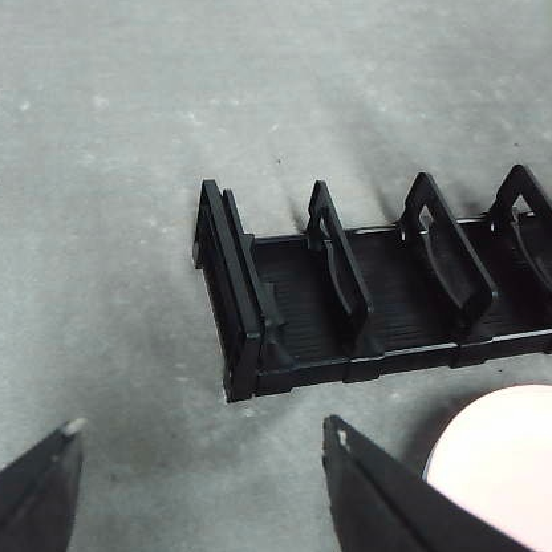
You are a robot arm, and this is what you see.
Query: After going 200 mm forward, am I still short of the rack near x=406, y=285?
a: Yes
b: No
Result: a
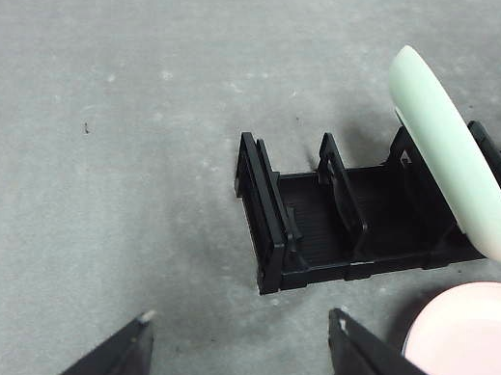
Query: After going 700 mm forward, am I still short of the rack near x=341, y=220?
a: Yes
b: No
Result: b
